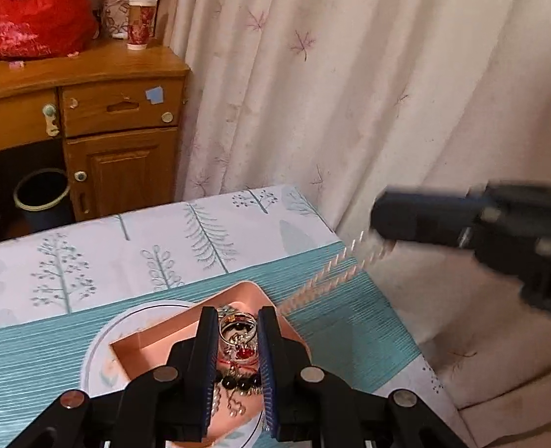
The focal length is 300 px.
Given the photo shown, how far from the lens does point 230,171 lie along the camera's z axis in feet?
2.128

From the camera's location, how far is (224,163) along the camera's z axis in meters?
0.730

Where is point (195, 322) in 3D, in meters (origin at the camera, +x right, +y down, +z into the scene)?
(-0.090, 0.112, 0.326)

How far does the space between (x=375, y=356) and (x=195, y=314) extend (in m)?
0.250

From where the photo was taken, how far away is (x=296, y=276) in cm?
42.5

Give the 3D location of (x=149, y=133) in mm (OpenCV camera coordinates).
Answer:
(-349, -262, 784)

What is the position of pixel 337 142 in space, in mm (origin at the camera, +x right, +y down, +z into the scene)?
(104, -133, 480)

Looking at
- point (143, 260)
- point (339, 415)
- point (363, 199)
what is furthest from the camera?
point (363, 199)

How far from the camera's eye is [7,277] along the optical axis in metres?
0.265

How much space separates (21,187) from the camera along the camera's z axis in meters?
0.836

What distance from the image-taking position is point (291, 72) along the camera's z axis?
49.9cm

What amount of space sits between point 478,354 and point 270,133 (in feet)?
1.716

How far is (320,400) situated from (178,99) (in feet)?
2.739

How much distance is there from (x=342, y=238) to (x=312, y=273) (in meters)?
0.122

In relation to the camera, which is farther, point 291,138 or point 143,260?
point 291,138

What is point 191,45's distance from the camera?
27.48 inches

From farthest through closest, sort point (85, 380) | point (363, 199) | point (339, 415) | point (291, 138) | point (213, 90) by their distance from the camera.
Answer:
1. point (213, 90)
2. point (291, 138)
3. point (363, 199)
4. point (85, 380)
5. point (339, 415)

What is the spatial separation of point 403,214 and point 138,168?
88.2 centimetres

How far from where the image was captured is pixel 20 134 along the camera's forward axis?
538mm

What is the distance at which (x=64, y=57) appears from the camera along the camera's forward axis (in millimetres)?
614

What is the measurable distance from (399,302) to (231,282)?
259 mm

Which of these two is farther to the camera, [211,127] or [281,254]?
[211,127]

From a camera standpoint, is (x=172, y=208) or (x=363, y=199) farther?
(x=363, y=199)
